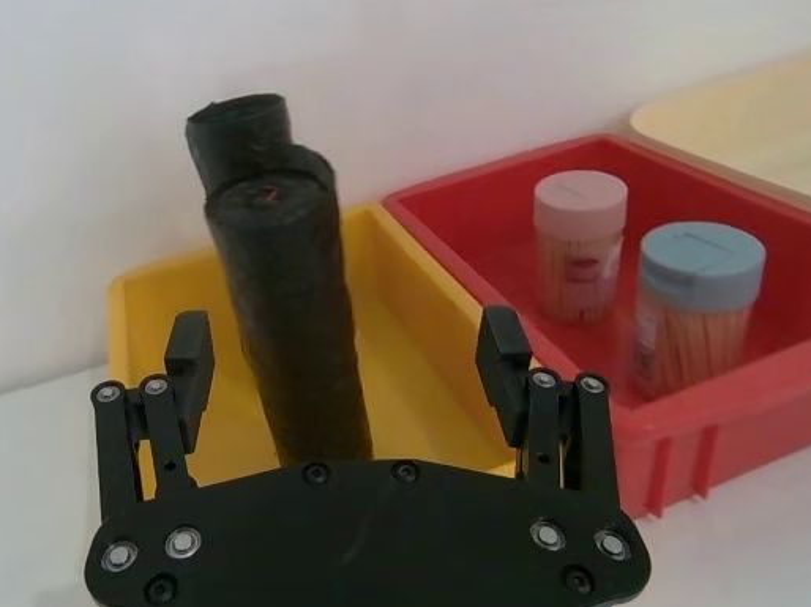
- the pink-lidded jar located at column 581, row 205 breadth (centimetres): 4.6
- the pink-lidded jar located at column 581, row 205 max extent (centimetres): 9.4
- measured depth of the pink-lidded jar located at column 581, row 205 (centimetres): 34.8
